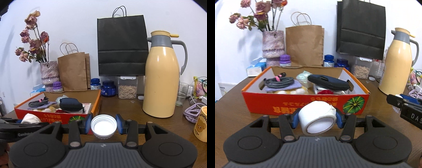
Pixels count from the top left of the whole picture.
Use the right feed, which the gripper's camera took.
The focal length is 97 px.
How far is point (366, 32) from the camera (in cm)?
38.4
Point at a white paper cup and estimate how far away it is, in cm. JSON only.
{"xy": [317, 113], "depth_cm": 11.0}
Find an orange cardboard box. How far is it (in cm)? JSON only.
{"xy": [292, 104], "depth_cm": 21.0}
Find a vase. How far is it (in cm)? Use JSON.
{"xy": [273, 44], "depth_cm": 41.9}
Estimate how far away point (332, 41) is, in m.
0.520
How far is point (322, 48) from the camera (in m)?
0.499
